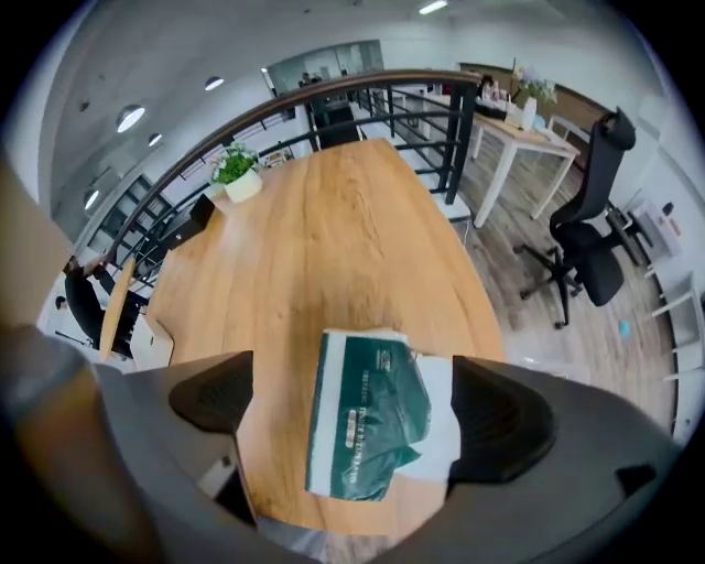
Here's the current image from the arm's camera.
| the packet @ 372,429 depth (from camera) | 10.9 cm |
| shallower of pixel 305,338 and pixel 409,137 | Pixel 305,338 |
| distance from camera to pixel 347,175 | 41.9 cm |
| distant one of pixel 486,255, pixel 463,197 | Pixel 463,197 |
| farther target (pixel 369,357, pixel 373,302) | Pixel 373,302 |
